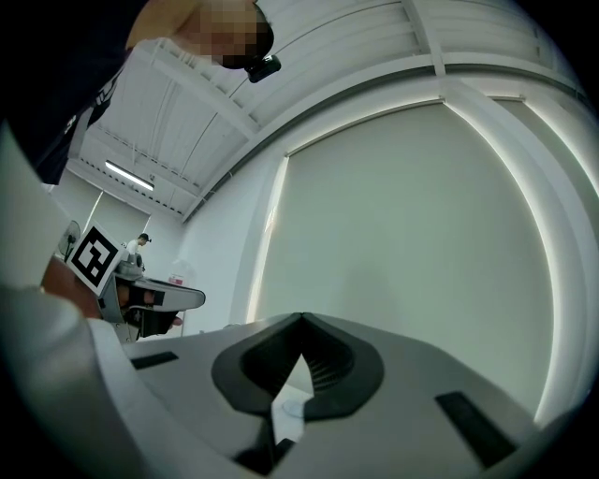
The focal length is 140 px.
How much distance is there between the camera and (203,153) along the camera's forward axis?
1.692 meters

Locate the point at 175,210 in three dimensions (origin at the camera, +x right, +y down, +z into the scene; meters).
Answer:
(-3.482, -0.839, 3.114)

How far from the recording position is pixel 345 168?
0.872 m

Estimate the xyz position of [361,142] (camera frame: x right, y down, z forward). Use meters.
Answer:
(0.449, -0.724, 0.878)

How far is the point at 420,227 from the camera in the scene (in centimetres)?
49.8

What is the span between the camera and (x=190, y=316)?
3.648ft

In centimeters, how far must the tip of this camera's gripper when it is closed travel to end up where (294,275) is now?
69.9

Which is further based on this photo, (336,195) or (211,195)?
(211,195)

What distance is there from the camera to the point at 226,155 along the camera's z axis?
1.734m

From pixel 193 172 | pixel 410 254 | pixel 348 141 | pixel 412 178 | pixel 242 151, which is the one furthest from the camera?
pixel 193 172

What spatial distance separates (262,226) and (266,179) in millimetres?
436

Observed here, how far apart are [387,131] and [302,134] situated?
2.533ft

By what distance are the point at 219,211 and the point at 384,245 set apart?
174.2 centimetres

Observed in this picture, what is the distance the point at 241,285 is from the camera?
82.7 cm

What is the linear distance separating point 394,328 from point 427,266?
27.1 centimetres

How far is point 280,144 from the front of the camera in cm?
130.5

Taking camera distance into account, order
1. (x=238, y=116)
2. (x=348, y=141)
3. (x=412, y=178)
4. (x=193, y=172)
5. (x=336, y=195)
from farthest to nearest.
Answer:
(x=193, y=172) → (x=238, y=116) → (x=348, y=141) → (x=336, y=195) → (x=412, y=178)

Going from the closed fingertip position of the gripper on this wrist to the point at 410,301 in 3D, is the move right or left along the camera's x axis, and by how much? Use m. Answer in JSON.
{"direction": "right", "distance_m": 0.419}

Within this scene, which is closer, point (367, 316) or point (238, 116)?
point (367, 316)

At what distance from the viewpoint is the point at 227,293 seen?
0.831 meters

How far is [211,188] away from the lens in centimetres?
216.6

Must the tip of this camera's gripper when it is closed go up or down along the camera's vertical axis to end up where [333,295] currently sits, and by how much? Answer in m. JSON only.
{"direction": "down", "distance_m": 0.200}

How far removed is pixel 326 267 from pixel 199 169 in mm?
2620

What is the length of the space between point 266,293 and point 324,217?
59.6cm

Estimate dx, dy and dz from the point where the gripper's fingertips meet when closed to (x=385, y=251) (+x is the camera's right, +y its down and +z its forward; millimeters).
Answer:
(371, -5, 453)

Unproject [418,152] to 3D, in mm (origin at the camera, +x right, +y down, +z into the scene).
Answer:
(683, -513, 599)
